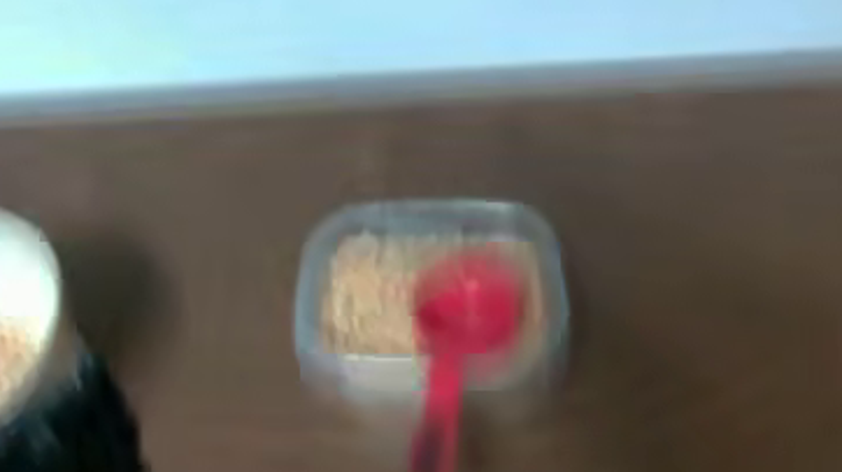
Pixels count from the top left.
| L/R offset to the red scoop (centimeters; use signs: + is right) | -0.9 |
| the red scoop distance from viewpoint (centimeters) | 46.1 |
